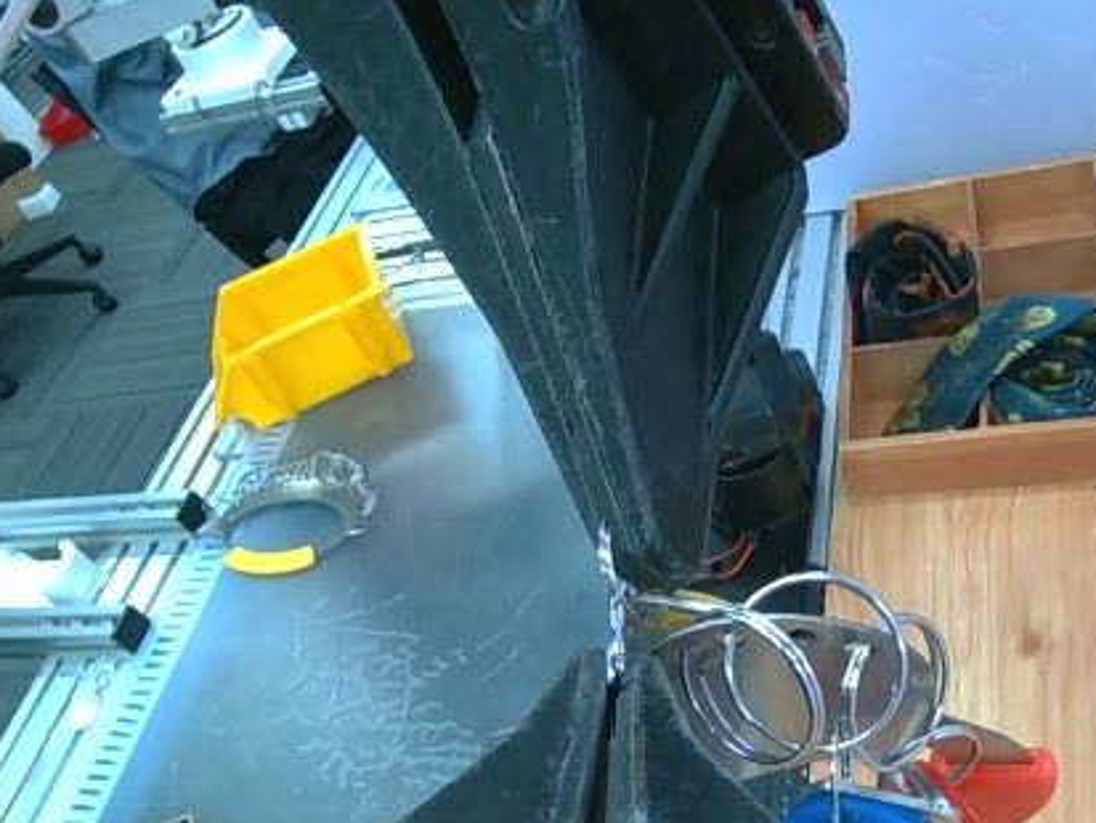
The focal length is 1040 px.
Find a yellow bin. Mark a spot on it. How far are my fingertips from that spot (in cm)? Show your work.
Where the fingertips would meet: at (615, 679), depth ≈ 14.9 cm
Yellow bin: at (306, 325), depth ≈ 82.7 cm
Ahead = object depth − fingertip depth = 82.7 − 14.9 = 67.8 cm
Right of the fingertips ≈ -27.8 cm
Down from the fingertips ≈ -19.4 cm
Total distance = √(ahead² + right² + down²) = √(67.8² + (-27.8)² + (-19.4)²) = 75.8 cm
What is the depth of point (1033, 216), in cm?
75.0
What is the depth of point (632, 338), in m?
0.14
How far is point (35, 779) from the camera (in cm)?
71.4
